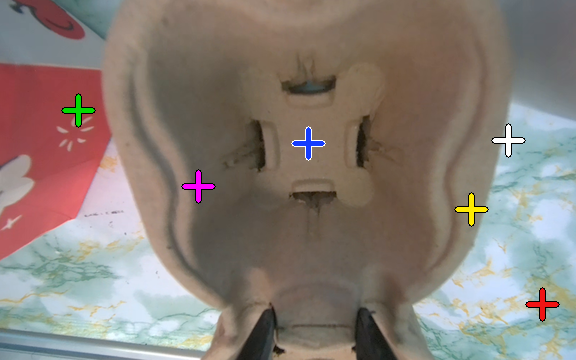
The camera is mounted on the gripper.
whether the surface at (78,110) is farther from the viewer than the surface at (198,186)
Yes
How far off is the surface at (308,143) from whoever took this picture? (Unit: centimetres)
Roughly 11.0cm
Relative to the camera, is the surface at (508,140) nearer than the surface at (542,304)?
Yes
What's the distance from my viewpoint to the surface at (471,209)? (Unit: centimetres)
Roughly 6.5cm
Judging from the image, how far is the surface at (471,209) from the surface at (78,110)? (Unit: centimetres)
Roughly 16.1cm
